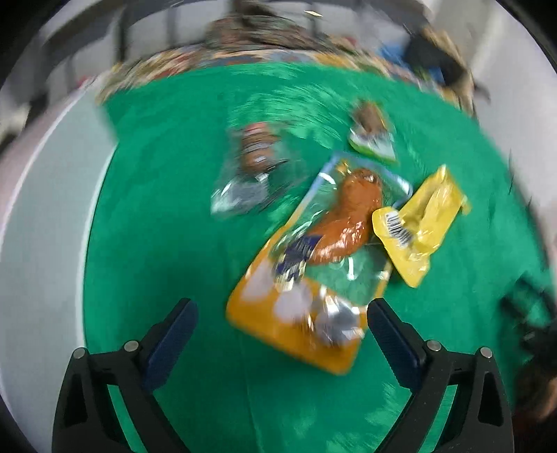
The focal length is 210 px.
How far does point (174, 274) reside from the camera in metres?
0.144

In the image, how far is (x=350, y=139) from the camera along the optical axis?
8.36 inches

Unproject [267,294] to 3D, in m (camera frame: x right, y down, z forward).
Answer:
(-0.009, 0.035, 0.137)

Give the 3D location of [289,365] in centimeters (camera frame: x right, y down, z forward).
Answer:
(0.5, 8.2, 12.4)

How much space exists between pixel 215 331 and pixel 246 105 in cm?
26.1

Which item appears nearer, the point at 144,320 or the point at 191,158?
the point at 144,320

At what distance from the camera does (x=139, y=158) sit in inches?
7.58

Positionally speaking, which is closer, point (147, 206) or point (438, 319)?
point (438, 319)

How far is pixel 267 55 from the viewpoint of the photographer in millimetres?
526

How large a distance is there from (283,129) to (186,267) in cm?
17.6

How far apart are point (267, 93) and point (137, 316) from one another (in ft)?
1.014

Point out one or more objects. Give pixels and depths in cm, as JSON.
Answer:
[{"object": "orange-edged packet", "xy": [306, 279], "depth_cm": 14.3}, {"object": "green bedspread", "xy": [157, 227], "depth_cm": 15.9}, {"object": "yellow packet", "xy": [421, 227], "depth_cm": 14.9}]

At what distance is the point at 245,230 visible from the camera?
0.163m

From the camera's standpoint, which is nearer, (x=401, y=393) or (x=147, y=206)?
(x=401, y=393)

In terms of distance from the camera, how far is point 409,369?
60 millimetres

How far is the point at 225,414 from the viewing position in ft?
0.343

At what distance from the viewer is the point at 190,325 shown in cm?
9.7

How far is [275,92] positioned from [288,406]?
359 mm
